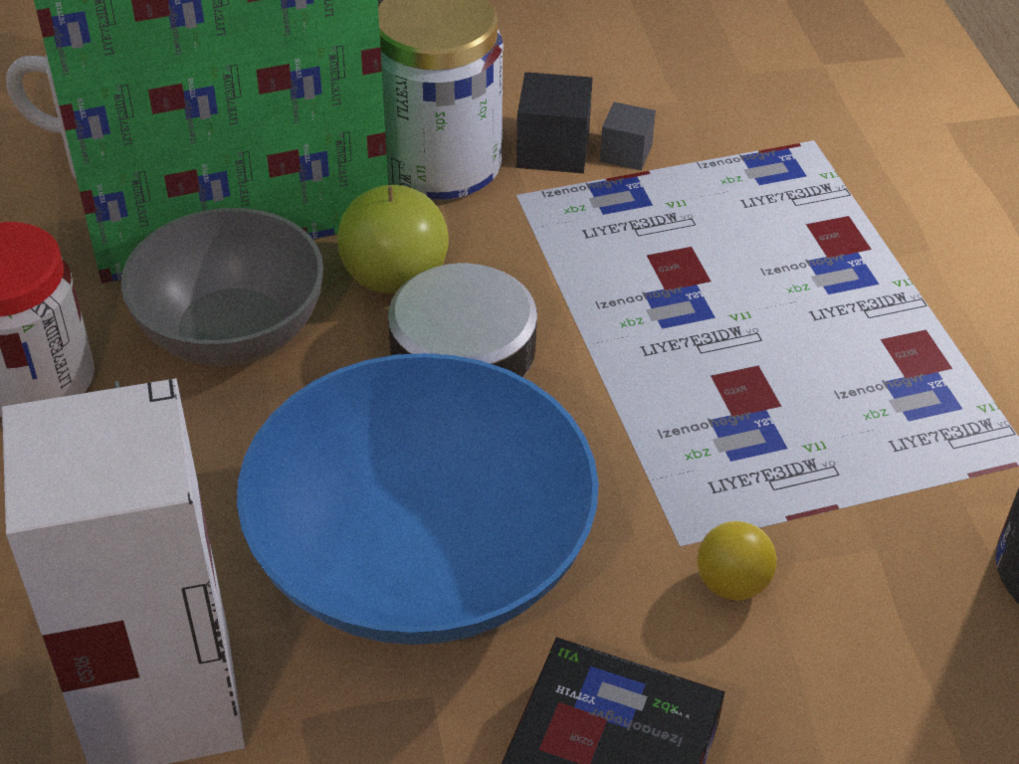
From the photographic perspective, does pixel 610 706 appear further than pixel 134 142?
No

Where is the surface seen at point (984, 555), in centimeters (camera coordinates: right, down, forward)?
(24.9, 9.1, 82.7)

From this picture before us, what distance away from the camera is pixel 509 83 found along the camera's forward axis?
1.108 m

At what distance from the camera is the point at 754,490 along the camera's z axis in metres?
0.855

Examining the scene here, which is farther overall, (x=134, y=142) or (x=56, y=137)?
(x=56, y=137)

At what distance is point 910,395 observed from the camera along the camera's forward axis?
0.905 m

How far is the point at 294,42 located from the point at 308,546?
28.5cm

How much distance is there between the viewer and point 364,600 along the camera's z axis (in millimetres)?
796

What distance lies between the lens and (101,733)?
0.706m

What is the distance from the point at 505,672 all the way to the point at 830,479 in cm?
21.7

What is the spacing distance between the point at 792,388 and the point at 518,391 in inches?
6.80

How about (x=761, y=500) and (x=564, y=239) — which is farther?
(x=564, y=239)

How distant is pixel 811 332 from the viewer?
94.0 centimetres

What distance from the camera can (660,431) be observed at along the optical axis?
0.884 metres

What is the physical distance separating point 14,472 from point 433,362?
0.916ft

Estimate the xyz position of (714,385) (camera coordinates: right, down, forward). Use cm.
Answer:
(11.8, 0.2, 90.9)

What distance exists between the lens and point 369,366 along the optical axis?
843 millimetres

